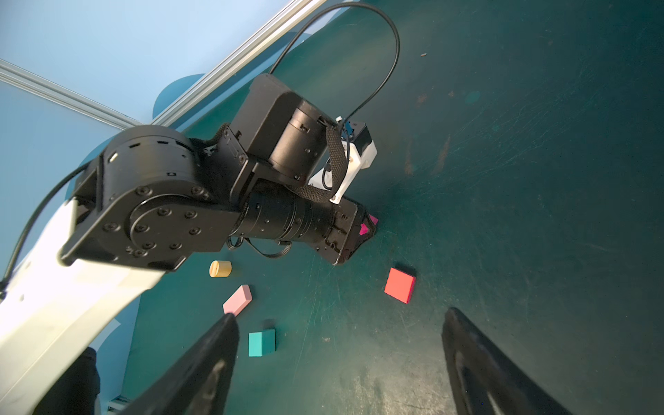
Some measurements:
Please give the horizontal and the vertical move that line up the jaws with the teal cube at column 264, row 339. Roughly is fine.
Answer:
Left: 0.11 m / down: 0.27 m.
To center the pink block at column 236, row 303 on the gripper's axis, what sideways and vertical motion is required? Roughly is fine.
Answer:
Left: 0.18 m / down: 0.28 m.
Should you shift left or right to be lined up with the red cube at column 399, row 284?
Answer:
Right.
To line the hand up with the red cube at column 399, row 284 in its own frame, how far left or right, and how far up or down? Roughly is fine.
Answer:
Right: 0.08 m / down: 0.14 m.
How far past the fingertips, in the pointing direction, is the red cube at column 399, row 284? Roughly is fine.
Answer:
0.15 m.
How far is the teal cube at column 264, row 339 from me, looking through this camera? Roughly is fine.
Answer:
0.36 m.
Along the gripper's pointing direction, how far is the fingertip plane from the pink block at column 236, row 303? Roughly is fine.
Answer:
0.24 m.
